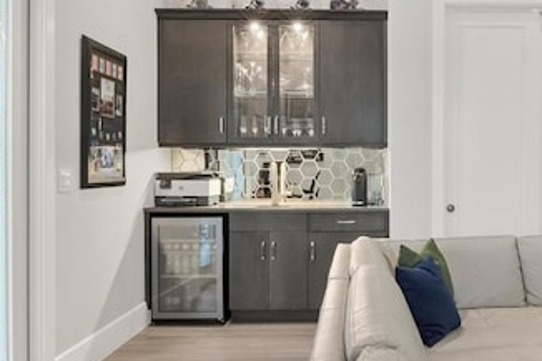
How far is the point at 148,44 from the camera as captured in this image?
4.82 meters

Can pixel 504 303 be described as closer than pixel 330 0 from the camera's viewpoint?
Yes

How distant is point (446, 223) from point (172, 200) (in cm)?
215

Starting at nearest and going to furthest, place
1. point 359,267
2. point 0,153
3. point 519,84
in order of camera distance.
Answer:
1. point 359,267
2. point 0,153
3. point 519,84

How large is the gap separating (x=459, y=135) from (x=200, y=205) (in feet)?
6.89

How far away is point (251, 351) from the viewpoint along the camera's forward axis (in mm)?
4086

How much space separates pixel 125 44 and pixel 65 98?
1.00 m

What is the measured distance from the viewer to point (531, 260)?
3.29 meters

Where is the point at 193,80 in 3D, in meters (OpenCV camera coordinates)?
(-0.62, -0.84, 5.00)

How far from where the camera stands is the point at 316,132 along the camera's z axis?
4830 millimetres

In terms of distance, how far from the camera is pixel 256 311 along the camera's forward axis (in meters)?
4.78

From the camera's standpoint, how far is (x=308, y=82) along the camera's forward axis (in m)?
4.86

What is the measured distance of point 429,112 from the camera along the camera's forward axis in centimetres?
416

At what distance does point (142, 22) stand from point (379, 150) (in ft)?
7.18

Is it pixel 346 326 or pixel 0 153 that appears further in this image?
pixel 0 153

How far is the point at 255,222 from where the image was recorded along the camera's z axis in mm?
4721

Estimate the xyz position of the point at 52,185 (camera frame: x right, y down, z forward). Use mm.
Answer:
(-1126, 16, 3330)

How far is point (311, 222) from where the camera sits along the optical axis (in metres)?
4.64

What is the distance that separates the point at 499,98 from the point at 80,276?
306 cm

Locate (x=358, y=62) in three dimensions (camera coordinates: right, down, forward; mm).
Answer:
(723, -977, 4749)

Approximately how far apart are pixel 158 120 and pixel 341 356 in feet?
12.4

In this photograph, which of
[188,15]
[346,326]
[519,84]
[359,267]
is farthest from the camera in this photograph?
[188,15]
